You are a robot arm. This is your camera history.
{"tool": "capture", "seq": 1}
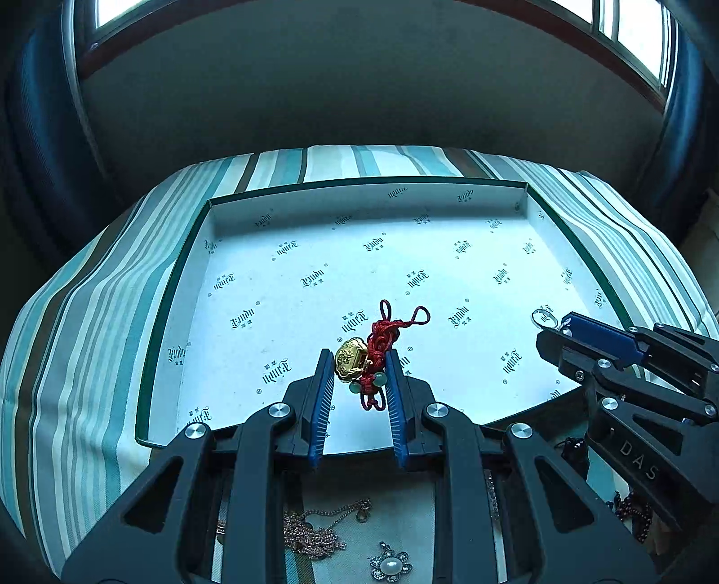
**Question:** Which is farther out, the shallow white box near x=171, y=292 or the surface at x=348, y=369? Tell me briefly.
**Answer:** The shallow white box near x=171, y=292 sits farther back.

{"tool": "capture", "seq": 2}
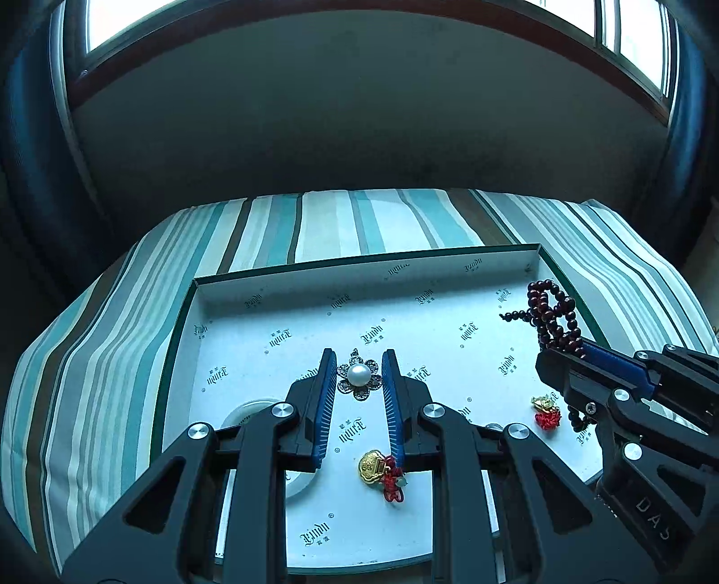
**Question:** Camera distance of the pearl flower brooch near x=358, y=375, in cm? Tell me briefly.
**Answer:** I'd say 11.8 centimeters.

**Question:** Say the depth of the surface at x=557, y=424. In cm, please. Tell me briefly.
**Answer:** It's 14.3 centimeters away.

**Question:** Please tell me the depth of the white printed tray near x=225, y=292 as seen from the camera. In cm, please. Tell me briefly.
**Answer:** Its depth is about 21.9 centimeters.

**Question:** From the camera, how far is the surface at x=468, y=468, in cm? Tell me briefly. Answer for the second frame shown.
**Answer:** Looks like 5.4 centimeters.

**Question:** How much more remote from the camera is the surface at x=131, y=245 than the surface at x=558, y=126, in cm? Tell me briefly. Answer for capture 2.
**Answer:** My estimate is 12.5 centimeters.

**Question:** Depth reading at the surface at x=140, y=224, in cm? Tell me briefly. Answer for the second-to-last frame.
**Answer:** The camera is 29.7 centimeters from the surface at x=140, y=224.

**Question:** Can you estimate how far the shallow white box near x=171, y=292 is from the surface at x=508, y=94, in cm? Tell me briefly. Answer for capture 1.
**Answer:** Around 80.5 centimeters, point to point.

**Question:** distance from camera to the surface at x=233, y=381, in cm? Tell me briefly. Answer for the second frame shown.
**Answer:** I'd say 18.3 centimeters.

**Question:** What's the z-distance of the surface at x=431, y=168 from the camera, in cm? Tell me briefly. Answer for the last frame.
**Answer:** Approximately 61.4 centimeters.

